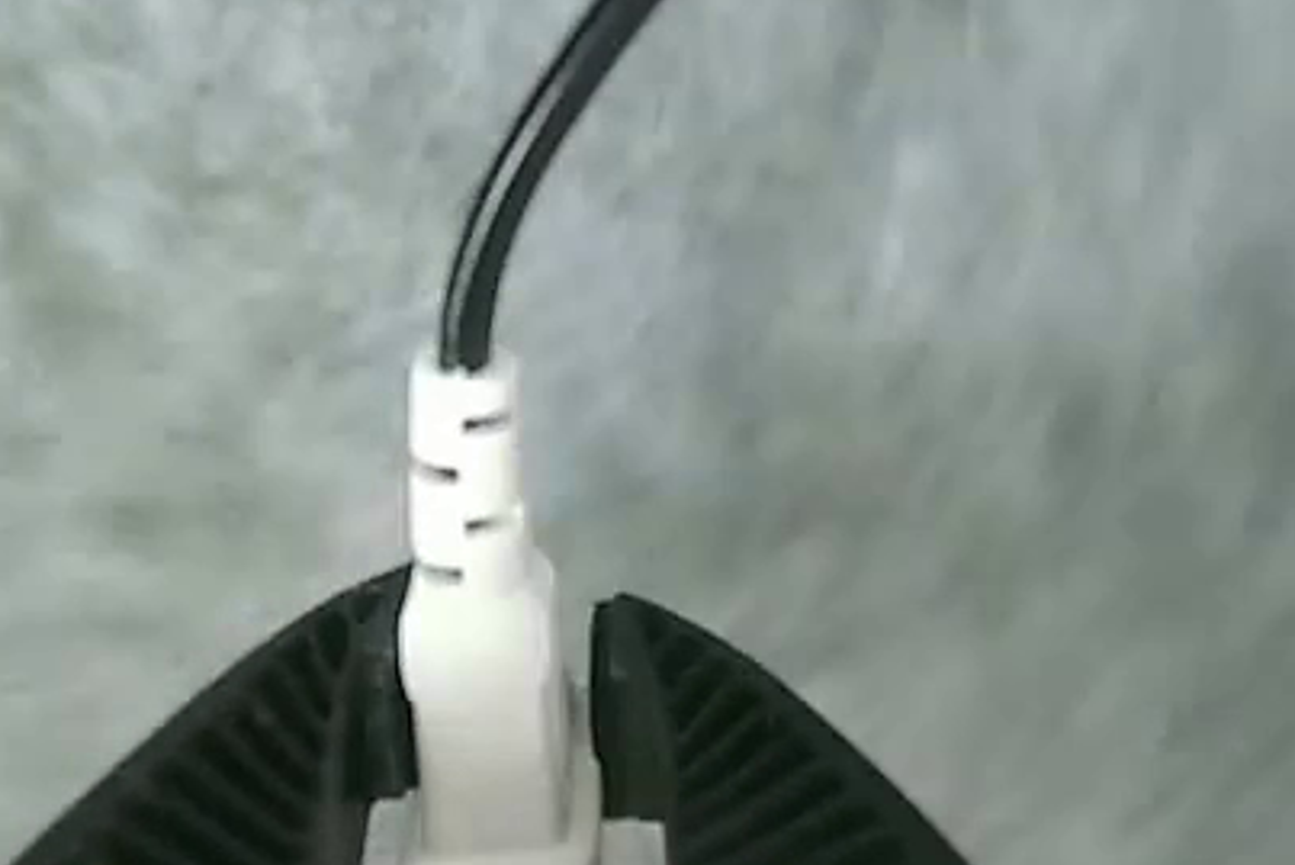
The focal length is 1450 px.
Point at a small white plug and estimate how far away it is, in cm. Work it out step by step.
Position in the image: (499, 860)
Edges: (406, 694), (573, 691)
Span in the image = √((573 - 406)² + (694 - 691)²) = 167 px
True span ≈ 1.4 cm
Distance = focal length · true span / span in the image = 1450 · 1.4 / 167 = 12.2 cm
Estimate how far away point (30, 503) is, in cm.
14.5
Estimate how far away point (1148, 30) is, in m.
0.125
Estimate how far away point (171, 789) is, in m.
0.098
